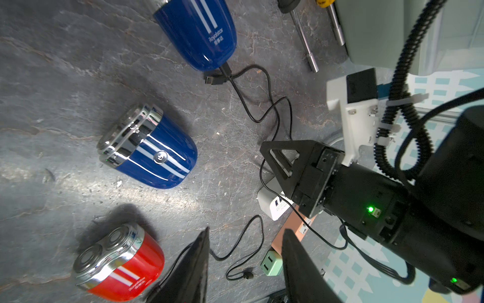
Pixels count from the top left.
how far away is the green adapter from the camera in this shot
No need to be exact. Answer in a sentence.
By my estimate, the green adapter is 349 millimeters from the camera.
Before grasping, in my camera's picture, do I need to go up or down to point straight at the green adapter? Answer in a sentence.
Going by the hand-eye camera, the hand must shift toward the green adapter down.
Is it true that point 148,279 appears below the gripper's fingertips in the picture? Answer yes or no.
Yes.
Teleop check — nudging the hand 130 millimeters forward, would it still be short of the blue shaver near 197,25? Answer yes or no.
No
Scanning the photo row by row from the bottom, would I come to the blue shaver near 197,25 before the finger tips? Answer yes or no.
No.
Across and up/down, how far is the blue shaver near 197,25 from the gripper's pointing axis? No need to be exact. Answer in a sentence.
To line the gripper up with the blue shaver near 197,25 in its own frame, it should move 35 millimeters left and 107 millimeters up.
